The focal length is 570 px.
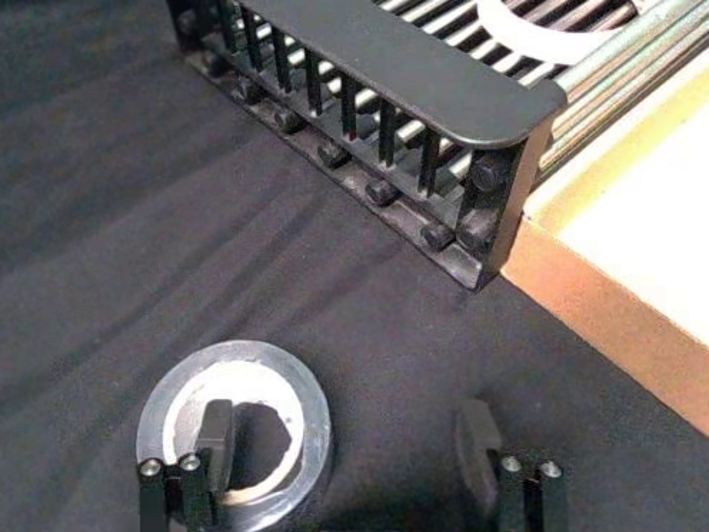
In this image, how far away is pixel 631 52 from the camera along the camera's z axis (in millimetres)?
193

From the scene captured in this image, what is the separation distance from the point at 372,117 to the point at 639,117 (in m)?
0.115

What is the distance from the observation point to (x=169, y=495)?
150 millimetres

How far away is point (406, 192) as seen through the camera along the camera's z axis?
0.760 ft

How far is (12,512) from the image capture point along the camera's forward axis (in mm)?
181

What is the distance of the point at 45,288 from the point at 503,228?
0.612 ft

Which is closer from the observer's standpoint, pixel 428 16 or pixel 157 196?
pixel 157 196

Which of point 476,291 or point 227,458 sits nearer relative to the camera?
point 227,458

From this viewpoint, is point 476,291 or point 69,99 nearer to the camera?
point 476,291

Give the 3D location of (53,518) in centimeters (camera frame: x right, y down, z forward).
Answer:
(-9.8, 8.2, 18.0)

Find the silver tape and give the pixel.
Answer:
(233,434)

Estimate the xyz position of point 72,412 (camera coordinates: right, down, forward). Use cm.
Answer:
(-10.2, 5.3, 20.0)

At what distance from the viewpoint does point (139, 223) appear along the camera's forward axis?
0.249 metres

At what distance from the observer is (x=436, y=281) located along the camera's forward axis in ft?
0.747

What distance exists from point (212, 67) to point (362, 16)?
147 mm

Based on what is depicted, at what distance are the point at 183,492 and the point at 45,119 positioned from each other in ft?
0.777

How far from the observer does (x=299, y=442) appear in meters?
0.168

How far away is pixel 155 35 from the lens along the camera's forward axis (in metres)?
0.335
